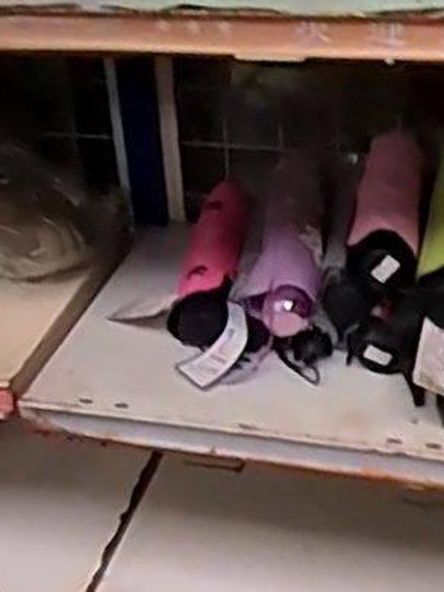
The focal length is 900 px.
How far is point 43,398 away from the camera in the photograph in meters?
0.74

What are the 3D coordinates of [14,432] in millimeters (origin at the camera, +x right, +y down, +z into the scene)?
(-245, 163, 1096)

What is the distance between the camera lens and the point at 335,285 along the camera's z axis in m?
0.74

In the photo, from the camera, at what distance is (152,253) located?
38.41 inches

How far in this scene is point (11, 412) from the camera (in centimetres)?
75.0

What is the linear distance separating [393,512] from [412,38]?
2.032 ft

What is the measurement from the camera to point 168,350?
0.77 meters

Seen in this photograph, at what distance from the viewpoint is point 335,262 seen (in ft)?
2.50

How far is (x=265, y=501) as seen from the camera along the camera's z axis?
1.02 m

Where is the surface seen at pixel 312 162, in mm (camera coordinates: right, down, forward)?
(90, -130, 886)

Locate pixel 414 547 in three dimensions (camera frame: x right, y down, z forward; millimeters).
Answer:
(215, 282, 989)

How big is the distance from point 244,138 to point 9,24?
439mm

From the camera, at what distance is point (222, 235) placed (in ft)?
2.85

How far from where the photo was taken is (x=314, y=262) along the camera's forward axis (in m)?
0.75

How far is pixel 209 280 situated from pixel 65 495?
0.44 m

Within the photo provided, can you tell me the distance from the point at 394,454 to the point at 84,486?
55.2cm

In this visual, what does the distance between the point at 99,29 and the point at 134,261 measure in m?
0.39
